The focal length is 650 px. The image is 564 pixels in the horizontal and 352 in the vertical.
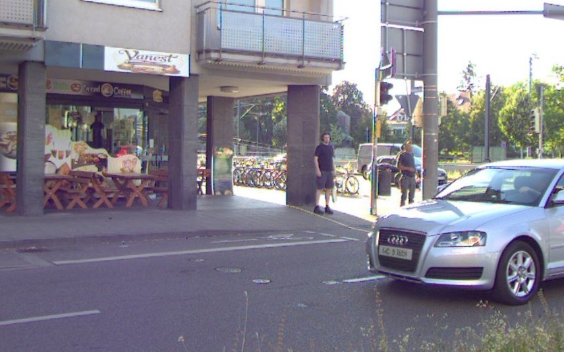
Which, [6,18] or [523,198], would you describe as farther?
[6,18]

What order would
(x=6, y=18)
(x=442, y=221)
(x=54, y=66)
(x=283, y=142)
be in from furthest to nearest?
(x=283, y=142) > (x=54, y=66) > (x=6, y=18) > (x=442, y=221)

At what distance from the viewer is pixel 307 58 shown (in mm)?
15684

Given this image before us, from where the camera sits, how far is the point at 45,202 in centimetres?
1507

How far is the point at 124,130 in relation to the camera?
21.2m

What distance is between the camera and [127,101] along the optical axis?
1746 cm

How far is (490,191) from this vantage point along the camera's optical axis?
8.78 m

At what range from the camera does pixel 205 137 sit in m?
21.0

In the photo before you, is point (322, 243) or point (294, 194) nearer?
point (322, 243)

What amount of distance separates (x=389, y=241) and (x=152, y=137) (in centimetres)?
1459

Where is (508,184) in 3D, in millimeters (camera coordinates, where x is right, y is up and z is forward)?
(3029, -103, 8896)

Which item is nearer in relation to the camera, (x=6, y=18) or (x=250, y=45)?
(x=6, y=18)

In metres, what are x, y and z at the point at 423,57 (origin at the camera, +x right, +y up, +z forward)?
(4.19, 3.40, 19.41)

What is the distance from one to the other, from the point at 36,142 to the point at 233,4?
609 centimetres

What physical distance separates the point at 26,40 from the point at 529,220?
32.7 feet

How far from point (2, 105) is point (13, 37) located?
3.60 metres

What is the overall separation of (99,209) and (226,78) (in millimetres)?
5262

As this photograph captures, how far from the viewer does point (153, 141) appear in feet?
68.3

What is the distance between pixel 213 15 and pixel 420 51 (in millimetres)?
6883

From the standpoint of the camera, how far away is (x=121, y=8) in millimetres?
13863

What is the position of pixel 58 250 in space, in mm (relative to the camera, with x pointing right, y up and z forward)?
(-3370, -1068, 9655)

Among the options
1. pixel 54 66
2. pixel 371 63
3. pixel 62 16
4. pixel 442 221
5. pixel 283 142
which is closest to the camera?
pixel 442 221

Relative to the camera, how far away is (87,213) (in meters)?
12.9
